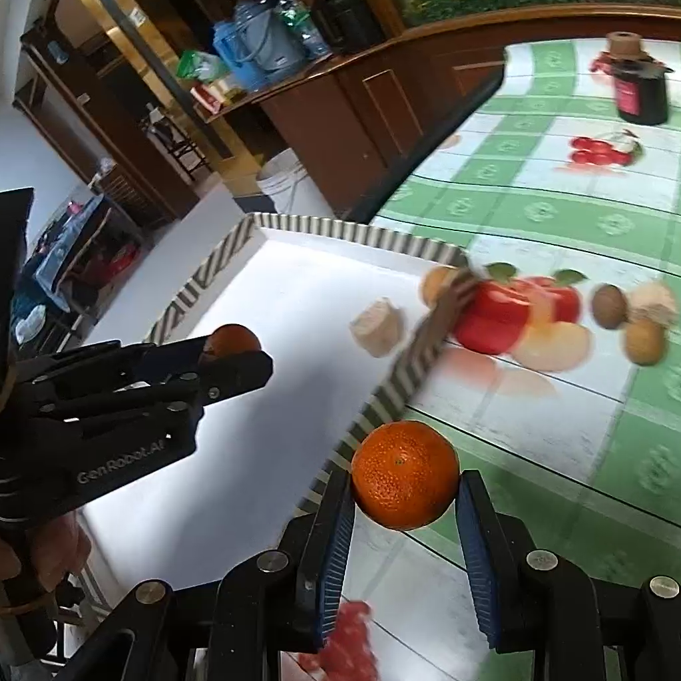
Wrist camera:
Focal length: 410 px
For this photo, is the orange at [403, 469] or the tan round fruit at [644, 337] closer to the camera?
orange
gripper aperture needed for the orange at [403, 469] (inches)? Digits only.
1.2
